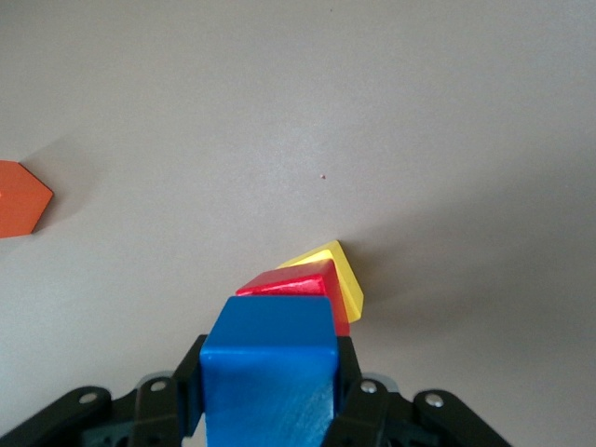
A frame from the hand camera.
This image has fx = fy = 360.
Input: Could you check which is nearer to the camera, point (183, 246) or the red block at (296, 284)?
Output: It looks like the red block at (296, 284) is nearer.
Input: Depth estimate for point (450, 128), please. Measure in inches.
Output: Looks like 10.0 in.
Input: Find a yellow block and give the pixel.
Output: (348, 279)
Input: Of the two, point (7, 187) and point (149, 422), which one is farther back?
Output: My answer is point (7, 187).
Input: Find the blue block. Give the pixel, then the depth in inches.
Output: (270, 373), 5.0 in
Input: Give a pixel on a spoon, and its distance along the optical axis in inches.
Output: I can't find the spoon in this picture.
